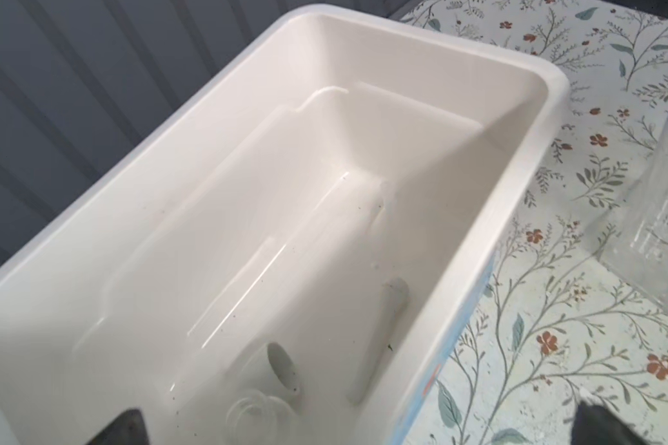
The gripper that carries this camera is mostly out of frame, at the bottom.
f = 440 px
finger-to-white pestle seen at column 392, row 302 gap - 29.0 cm
